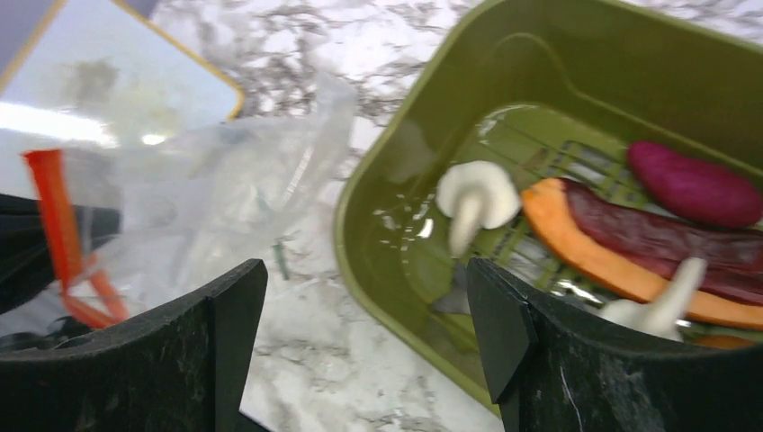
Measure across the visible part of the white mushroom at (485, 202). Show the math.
True size ~ 7.3 cm
Edges: (445, 214), (517, 194)
Apparent size = sqrt((517 - 445)**2 + (214 - 194)**2) = 75 px
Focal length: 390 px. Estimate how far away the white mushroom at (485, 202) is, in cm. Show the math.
Depth = focal length * true size / apparent size = 390 * 7.3 / 75 = 38.0 cm
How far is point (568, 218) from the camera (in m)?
0.349
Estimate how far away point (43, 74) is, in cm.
43.0
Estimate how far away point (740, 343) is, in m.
0.303
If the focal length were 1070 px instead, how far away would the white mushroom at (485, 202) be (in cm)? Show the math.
Depth = focal length * true size / apparent size = 1070 * 7.3 / 75 = 104.1 cm
